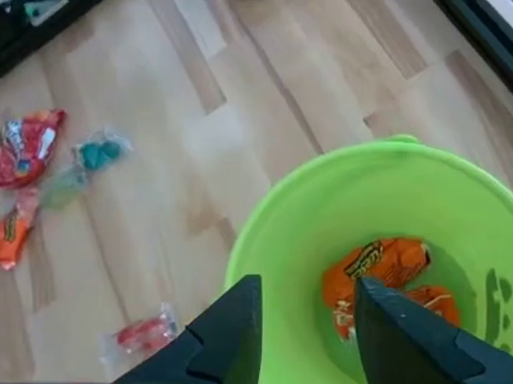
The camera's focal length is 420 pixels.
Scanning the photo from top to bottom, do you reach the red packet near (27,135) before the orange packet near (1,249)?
yes

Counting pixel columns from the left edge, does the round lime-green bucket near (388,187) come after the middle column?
yes

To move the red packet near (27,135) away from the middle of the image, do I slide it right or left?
left

